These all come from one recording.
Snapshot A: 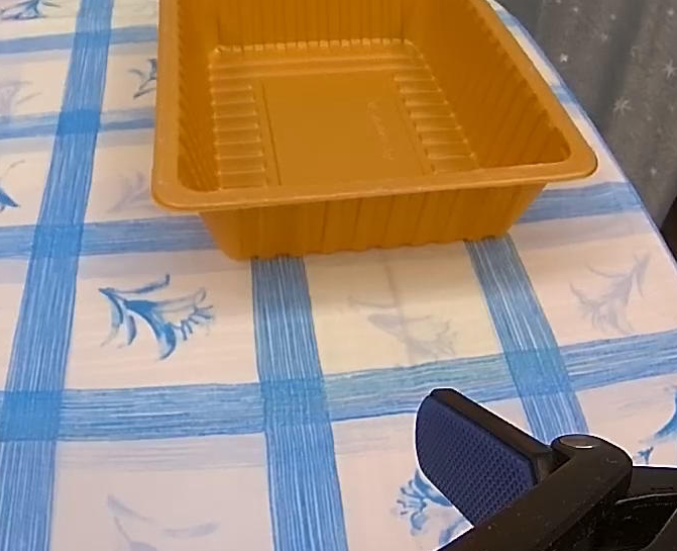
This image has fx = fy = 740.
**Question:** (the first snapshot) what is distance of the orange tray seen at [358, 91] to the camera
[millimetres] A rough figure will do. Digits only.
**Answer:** 499

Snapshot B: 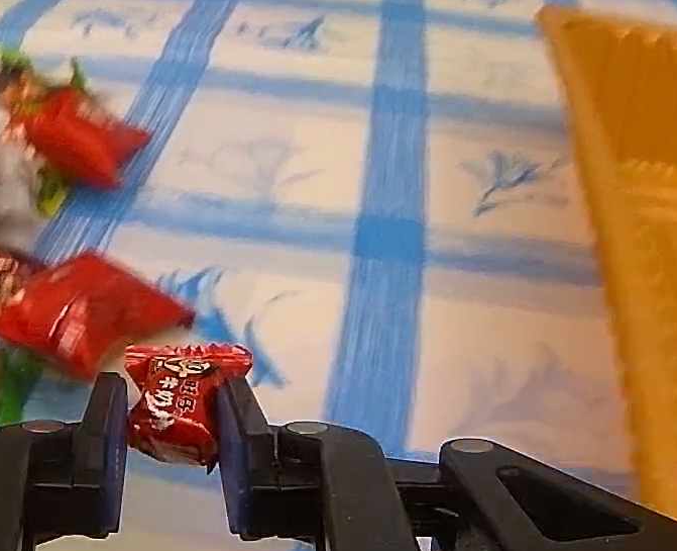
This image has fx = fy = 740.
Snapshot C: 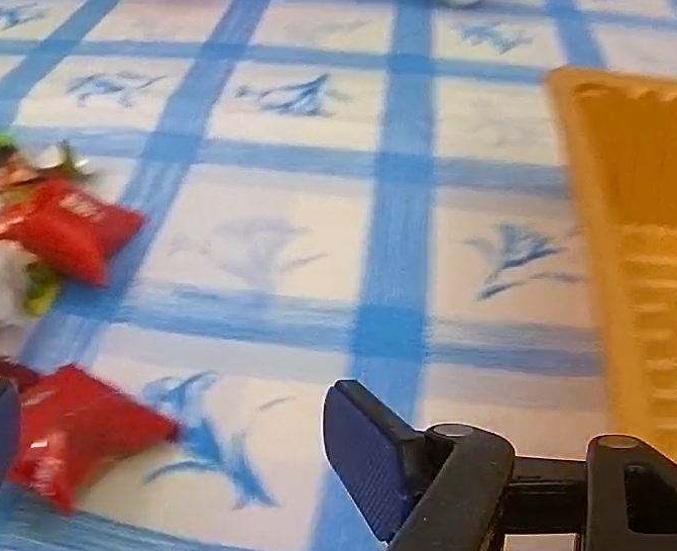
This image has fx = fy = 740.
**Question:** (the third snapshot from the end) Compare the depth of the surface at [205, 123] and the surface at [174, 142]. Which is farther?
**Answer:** surface at [205, 123]

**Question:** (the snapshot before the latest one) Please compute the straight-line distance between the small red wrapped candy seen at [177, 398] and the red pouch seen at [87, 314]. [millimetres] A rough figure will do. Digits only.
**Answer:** 93

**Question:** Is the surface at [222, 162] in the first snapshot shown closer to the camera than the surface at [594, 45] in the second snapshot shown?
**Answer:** no

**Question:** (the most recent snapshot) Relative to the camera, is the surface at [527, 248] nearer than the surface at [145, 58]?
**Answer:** yes

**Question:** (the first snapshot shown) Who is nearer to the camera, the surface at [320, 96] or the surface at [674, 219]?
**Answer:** surface at [320, 96]

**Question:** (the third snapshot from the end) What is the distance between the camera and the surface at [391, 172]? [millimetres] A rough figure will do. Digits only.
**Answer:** 442

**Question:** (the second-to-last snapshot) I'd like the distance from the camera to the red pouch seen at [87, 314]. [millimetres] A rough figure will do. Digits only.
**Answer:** 212

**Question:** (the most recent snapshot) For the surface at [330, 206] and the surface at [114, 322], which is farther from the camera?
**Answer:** surface at [330, 206]

